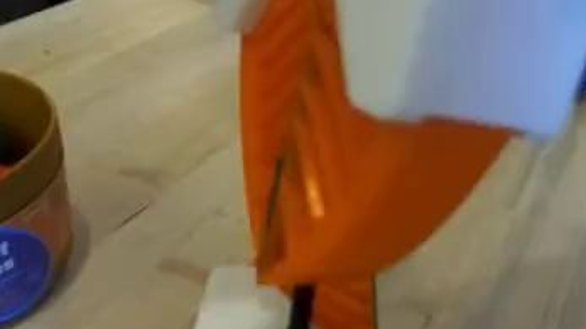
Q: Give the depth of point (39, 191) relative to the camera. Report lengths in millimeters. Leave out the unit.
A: 331
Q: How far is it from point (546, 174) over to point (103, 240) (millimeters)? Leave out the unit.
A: 340
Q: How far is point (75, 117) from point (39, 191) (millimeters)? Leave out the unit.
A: 220
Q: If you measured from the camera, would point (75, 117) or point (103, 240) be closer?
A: point (103, 240)
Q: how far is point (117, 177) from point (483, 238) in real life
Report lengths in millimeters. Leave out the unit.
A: 270
